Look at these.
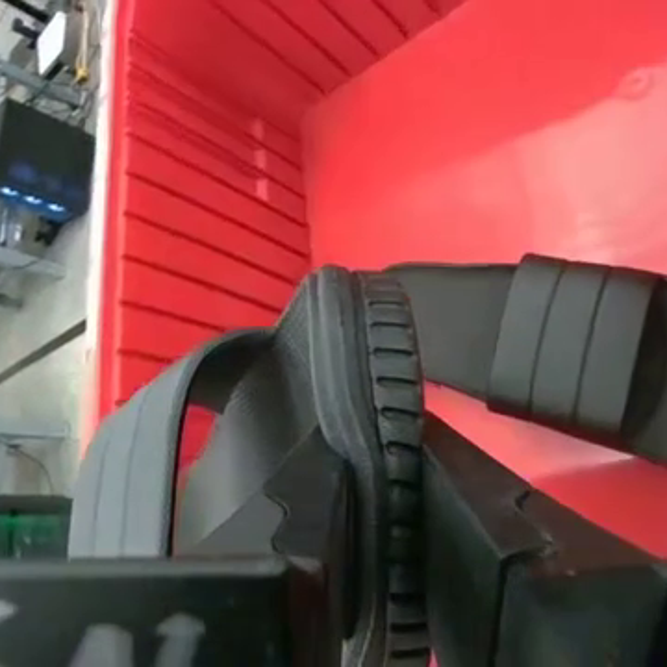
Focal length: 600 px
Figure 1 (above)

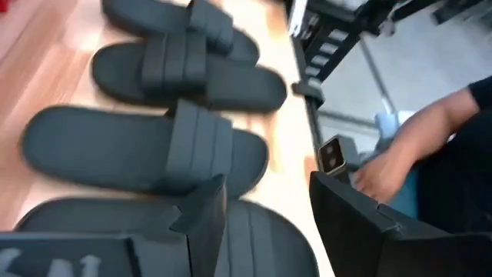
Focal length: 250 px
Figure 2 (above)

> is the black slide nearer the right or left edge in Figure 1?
right
